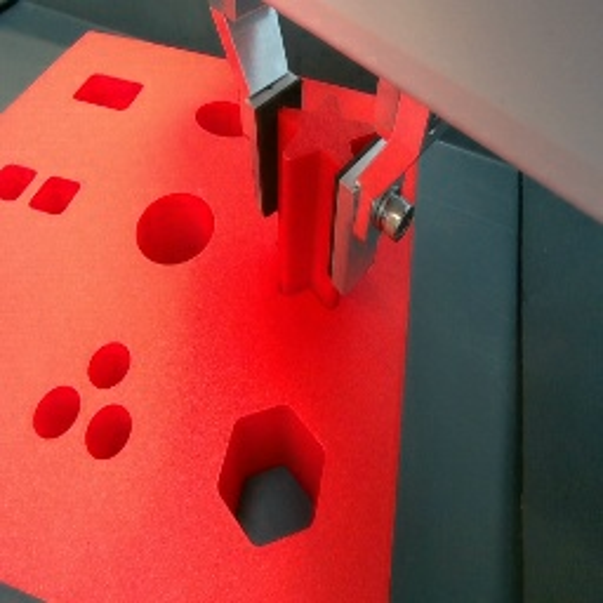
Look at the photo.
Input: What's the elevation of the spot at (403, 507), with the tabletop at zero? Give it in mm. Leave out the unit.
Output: 0
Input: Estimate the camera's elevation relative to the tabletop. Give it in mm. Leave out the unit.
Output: 172
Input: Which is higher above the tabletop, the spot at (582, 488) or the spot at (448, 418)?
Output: spot at (582, 488)
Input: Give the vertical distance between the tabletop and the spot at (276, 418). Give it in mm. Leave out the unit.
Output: 42
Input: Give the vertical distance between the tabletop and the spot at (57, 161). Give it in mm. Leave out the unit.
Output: 49
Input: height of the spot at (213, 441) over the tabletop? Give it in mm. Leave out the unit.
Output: 49
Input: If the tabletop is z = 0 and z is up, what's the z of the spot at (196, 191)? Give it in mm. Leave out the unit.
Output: 49
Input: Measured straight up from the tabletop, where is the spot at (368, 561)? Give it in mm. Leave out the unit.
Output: 49
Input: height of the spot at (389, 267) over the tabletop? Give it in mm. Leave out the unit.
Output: 49
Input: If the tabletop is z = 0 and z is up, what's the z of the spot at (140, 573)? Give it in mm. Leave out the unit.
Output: 50
